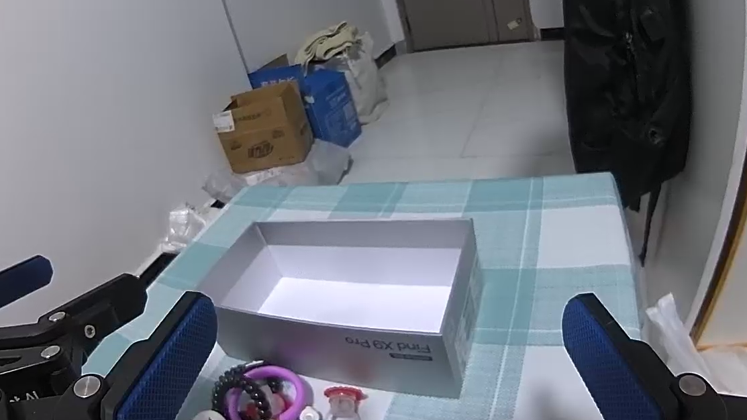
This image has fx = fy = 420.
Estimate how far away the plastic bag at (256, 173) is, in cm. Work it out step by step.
Physical span ≈ 49.8 cm
Opposite edges: (204, 183), (349, 157)
Span in pixels = √((349 - 204)² + (183 - 157)²) = 147 px
Distance from the camera = focal length × physical span / span in pixels = 420 × 49.8 / 147 = 142.3 cm
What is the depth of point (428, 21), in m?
2.54
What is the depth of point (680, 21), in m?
0.38
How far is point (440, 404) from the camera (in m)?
0.21
